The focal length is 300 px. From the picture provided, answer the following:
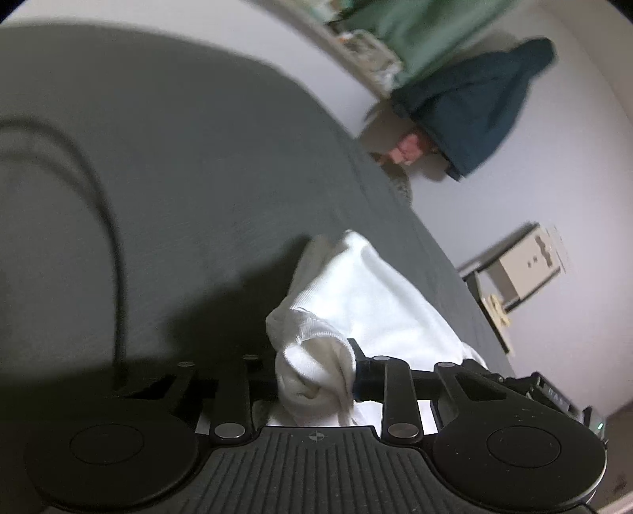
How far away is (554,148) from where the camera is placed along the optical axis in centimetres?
119.7

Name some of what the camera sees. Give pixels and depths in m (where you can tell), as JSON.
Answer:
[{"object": "dark blue coat", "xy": [474, 103], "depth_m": 1.017}, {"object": "black cable", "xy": [110, 221]}, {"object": "dark grey bed", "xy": [190, 166]}, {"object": "soft white knit garment", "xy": [367, 292]}]

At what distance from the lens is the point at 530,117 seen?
1.190 meters

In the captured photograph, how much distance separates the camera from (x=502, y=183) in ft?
4.644

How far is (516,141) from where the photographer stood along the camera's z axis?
128.8cm

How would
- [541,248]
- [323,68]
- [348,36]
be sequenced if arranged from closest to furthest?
1. [323,68]
2. [348,36]
3. [541,248]

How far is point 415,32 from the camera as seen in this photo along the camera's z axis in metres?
0.917

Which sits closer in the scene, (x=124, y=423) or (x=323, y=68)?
(x=124, y=423)

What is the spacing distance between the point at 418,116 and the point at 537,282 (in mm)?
1214

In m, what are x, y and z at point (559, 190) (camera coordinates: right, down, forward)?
(1.443, -0.482, 1.275)

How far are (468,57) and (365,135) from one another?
706 millimetres

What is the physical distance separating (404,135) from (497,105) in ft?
1.598

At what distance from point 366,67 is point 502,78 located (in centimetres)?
64.7

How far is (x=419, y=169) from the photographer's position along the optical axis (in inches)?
61.98

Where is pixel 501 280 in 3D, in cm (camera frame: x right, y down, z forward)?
(113.0, 4.9, 155.7)

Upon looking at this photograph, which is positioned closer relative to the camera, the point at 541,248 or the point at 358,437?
the point at 358,437

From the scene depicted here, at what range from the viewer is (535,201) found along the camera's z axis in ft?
4.476

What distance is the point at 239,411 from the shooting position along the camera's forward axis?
7.0 centimetres
